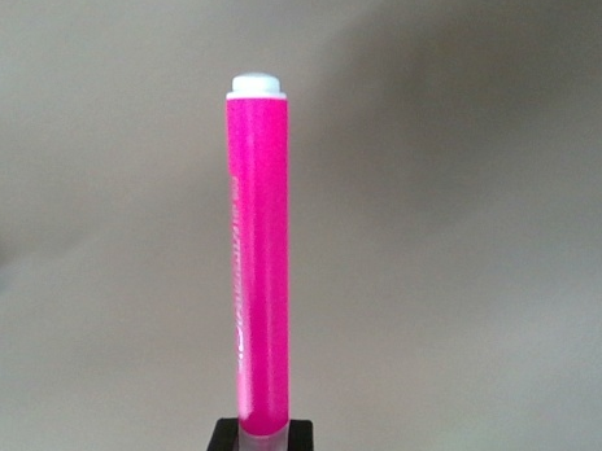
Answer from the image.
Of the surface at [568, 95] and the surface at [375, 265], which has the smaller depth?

The surface at [568, 95]

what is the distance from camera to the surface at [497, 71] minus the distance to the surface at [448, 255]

-0.06 m

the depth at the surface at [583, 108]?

0.24 m

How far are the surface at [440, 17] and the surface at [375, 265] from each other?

0.14 m

